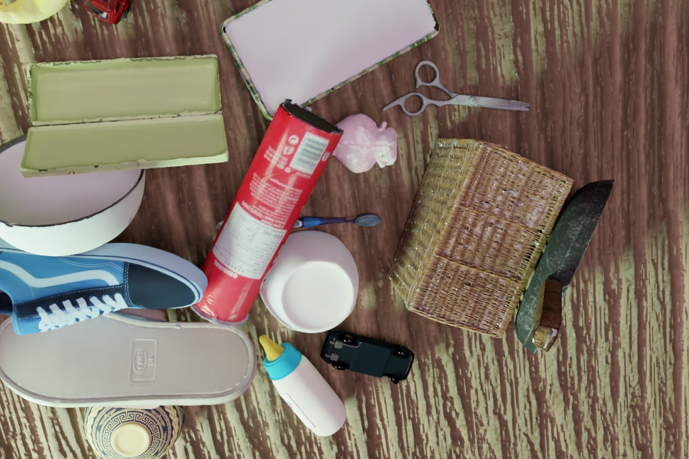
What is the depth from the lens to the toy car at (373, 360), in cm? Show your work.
Edge pixels: (322, 345), (411, 367)
Actual span parallel to the image plane ≈ 10.9 cm
Apparent span = √((411 - 322)² + (367 - 345)²) = 92 px
Focal length ≈ 610 px
Distance = focal length · actual span / apparent span = 610 · 10.9 / 92 = 72.3 cm
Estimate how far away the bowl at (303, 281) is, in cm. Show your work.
Edge pixels: (309, 230), (309, 333)
Actual span parallel to the image plane ≈ 11.4 cm
Apparent span = 333 - 230 = 103 px
Distance = focal length · actual span / apparent span = 610 · 11.4 / 103 = 67.5 cm
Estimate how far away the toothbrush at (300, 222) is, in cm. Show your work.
Edge pixels: (218, 222), (381, 220)
Actual span parallel to the image plane ≈ 18.3 cm
Apparent span = √((381 - 218)² + (222 - 220)²) = 163 px
Distance = focal length · actual span / apparent span = 610 · 18.3 / 163 = 68.5 cm
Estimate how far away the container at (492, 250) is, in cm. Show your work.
Edge pixels: (510, 150), (434, 321)
Actual span parallel to the image plane ≈ 20.4 cm
Apparent span = √((510 - 434)² + (321 - 150)²) = 187 px
Distance = focal length · actual span / apparent span = 610 · 20.4 / 187 = 66.5 cm
